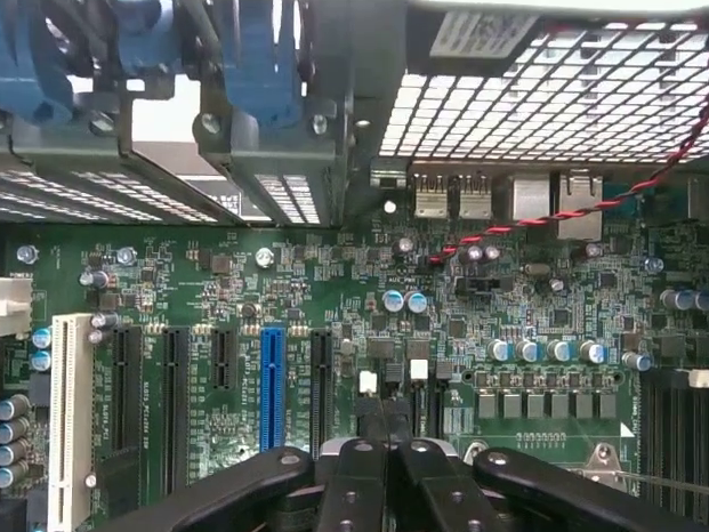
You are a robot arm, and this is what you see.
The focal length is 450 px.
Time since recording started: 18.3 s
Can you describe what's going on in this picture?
The view looks into an open computer case with a green circuit board full of slots, chips and capacitors. A black gripper reaches in from the bottom edge, and metal case parts with open grilles run along the top.
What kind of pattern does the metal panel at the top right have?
It has a grid of openings with bright light showing through.
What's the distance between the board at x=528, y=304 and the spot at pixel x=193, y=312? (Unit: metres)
Roughly 0.144 meters
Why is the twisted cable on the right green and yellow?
It isn't green and yellow; the twisted cable is red and black.
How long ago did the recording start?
18.3 s ago
